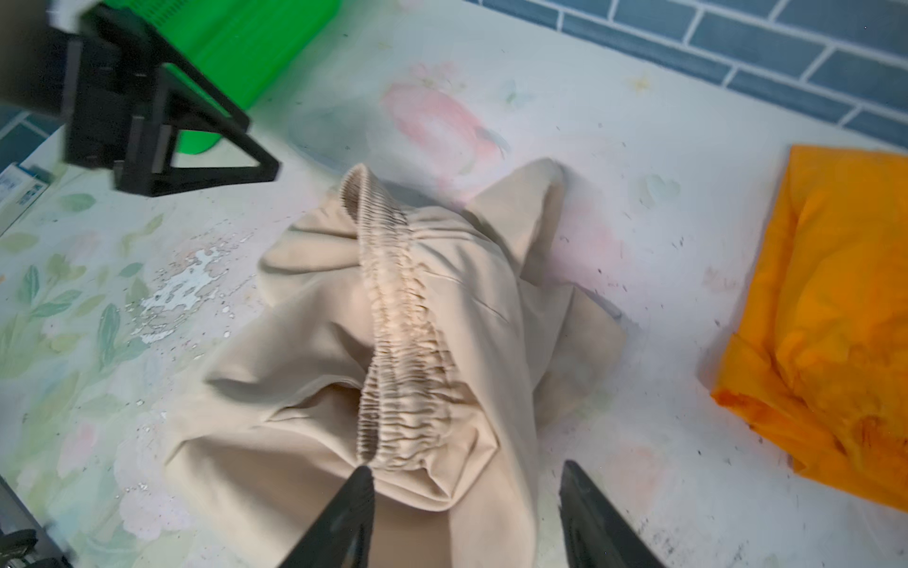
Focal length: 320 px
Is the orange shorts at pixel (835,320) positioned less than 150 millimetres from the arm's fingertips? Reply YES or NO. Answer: NO
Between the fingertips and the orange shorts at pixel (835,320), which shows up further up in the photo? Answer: the orange shorts at pixel (835,320)
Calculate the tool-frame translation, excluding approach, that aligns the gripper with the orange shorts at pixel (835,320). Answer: right 283 millimetres, then down 35 millimetres
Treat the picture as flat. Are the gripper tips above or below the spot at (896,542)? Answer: above
